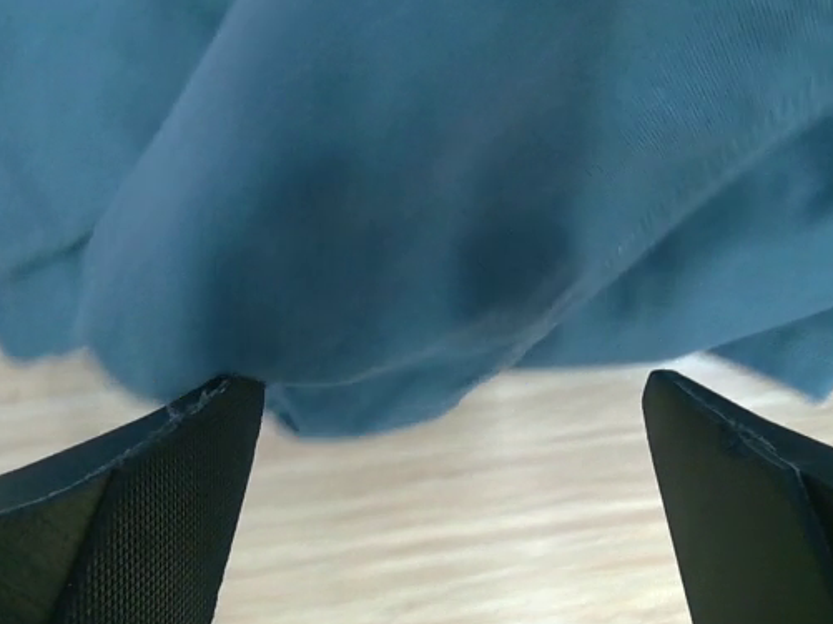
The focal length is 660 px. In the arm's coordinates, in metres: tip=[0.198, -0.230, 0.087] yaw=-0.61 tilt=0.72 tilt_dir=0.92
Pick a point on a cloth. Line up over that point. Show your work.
Cloth: at (363, 157)
Where the gripper would land: (451, 325)
Gap right in the picture ~ -0.021 m
Gap up in the picture ~ 0.051 m
Picture right, in the arm's axes = (cos(yaw), sin(yaw)) = (cos(-0.61), sin(-0.61)) = (0.820, -0.573)
Picture up, in the arm's axes = (-sin(yaw), cos(yaw)) = (0.573, 0.820)
Move = gap right * picture right + gap up * picture up = -0.021 * (0.820, -0.573) + 0.051 * (0.573, 0.820) = (0.012, 0.054) m
Target = tip + move = (0.198, -0.230) + (0.012, 0.054) = (0.210, -0.176) m
Length of the move = sqrt(0.012**2 + 0.054**2) = 0.055 m
Lined up before moving (within 0.02 m)? 0.055 >= 0.02, so no
